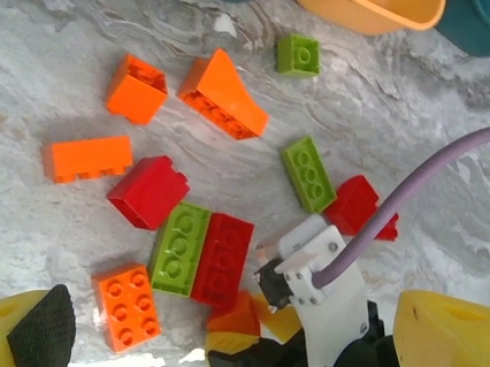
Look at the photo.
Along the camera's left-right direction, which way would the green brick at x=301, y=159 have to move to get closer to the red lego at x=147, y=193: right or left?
left
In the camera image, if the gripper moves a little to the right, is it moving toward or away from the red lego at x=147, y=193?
away from
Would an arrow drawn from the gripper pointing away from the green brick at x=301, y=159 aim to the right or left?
left
